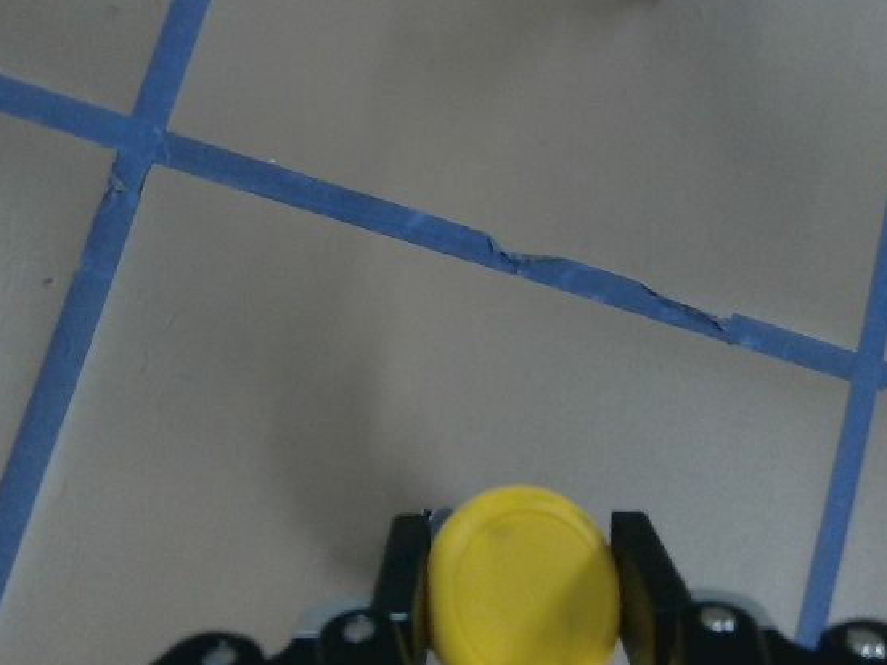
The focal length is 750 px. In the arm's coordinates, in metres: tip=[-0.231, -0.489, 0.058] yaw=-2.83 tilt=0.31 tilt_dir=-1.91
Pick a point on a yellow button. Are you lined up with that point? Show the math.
Yellow button: pixel (521, 572)
Going straight down, the gripper lands at: (517, 559)
Gap right in the picture ≈ -0.001 m
Gap up in the picture ≈ -0.001 m
Picture right, in the arm's axes = (cos(yaw), sin(yaw)) = (cos(-2.83), sin(-2.83)) = (-0.952, -0.307)
Picture up, in the arm's axes = (-sin(yaw), cos(yaw)) = (0.307, -0.952)
Move = gap right × picture right + gap up × picture up = -0.001 × (-0.952, -0.307) + (-0.001) × (0.307, -0.952) = (0.001, 0.001) m
New position = tip + move = (-0.231, -0.489) + (0.001, 0.001) = (-0.230, -0.488) m
Distance to move = √(0.001² + 0.001²) = 0.001 m
Lined up (within 0.02 m)? 0.001 < 0.02, so yes
